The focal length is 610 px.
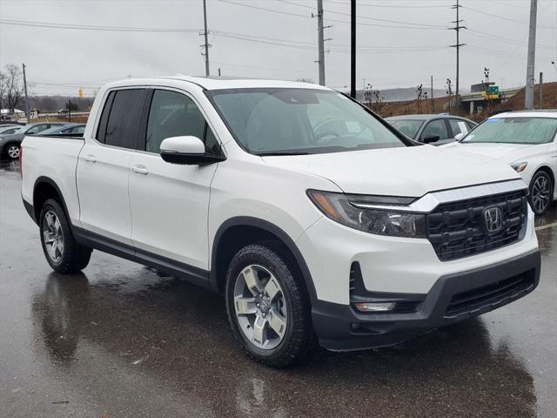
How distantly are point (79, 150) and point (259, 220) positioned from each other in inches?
106

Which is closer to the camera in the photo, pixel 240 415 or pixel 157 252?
pixel 240 415

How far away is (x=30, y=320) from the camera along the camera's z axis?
5062 mm

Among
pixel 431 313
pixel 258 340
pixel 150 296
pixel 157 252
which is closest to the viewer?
pixel 431 313

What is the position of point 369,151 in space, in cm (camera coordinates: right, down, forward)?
(65, -41, 437)

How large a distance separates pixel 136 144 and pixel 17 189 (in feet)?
35.3

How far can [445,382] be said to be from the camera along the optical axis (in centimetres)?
374

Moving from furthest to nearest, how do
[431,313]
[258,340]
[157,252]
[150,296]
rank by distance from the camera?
[150,296] > [157,252] > [258,340] > [431,313]

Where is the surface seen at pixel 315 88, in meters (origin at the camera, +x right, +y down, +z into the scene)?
(0.33, -1.07, 5.38)

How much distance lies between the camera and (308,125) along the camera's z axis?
187 inches

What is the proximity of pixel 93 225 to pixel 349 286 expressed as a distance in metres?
3.00

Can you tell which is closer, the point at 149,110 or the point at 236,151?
the point at 236,151

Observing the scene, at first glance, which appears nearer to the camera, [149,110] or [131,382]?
[131,382]

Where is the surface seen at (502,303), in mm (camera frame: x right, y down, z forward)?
(1386, 584, 3762)

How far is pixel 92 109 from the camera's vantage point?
5848mm

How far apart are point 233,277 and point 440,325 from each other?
4.58ft

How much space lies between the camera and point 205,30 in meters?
48.4

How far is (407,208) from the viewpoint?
11.1 feet

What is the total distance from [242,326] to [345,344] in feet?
2.78

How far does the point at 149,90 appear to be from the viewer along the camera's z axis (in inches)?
204

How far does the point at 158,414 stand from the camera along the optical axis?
11.2 feet

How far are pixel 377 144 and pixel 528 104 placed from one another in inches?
751

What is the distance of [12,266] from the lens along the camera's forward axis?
688 centimetres
